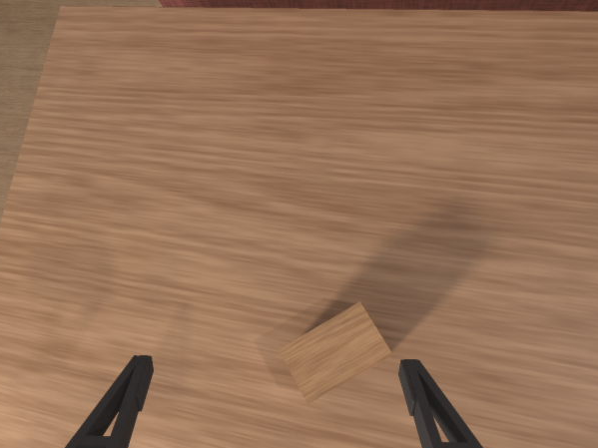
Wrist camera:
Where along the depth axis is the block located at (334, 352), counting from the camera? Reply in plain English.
About 38.3 cm from the camera.
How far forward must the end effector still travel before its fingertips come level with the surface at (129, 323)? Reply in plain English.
About 28.0 cm along the axis.
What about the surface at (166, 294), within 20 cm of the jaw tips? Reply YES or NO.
NO
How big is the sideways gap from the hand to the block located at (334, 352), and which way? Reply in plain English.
Probably 4.7 cm right.
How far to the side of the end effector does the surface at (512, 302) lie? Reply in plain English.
20.2 cm right, approximately.
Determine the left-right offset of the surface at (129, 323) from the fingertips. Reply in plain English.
14.6 cm left, roughly.
